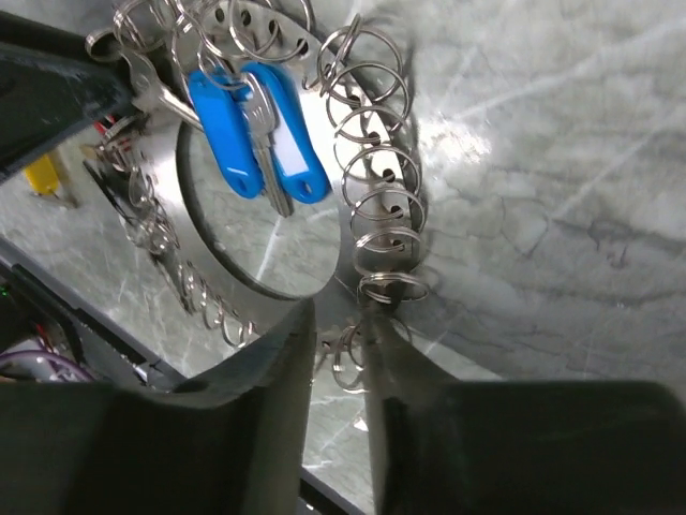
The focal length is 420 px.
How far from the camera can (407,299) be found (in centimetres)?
14.5

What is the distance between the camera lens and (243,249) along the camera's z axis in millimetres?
189

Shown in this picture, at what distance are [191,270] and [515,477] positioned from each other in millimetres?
214

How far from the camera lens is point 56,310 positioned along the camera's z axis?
1.351 feet

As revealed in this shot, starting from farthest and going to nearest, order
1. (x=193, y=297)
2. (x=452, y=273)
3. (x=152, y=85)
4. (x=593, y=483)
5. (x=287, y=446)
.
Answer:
(x=193, y=297) > (x=152, y=85) > (x=452, y=273) > (x=287, y=446) > (x=593, y=483)

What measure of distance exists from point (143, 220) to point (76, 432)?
0.693 ft

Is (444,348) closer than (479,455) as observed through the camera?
No

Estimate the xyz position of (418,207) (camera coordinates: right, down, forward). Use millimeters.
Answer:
(20, -14, 127)

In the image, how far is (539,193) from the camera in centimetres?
10.5

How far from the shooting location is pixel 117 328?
1.178 feet

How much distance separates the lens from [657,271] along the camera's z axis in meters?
0.098

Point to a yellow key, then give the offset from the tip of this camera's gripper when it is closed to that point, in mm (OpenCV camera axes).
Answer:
(43, 172), offset (-189, -71, 115)

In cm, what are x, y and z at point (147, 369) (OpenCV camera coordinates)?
(-16.6, 9.3, 34.2)

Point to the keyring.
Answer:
(339, 231)

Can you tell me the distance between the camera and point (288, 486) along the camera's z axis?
9.2 centimetres

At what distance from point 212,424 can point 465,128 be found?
9.3cm

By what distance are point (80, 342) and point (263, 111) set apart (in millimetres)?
392

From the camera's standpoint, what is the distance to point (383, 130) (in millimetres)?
122

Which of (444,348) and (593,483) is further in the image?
(444,348)
